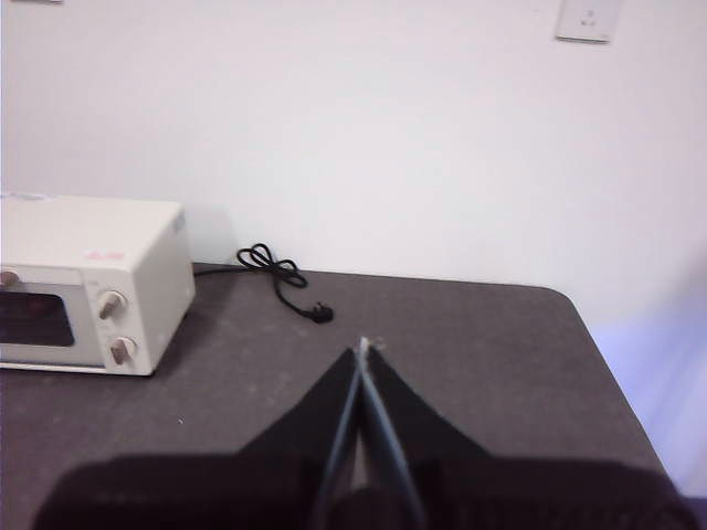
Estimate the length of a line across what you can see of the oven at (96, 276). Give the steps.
Physical span ≈ 25.6 cm
Opposite edges: (95, 373), (98, 198)
Span in the image = sqrt((98 - 95)^2 + (373 - 198)^2) = 175 px
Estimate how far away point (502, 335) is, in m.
0.879
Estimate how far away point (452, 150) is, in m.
0.875
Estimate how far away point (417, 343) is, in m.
0.841
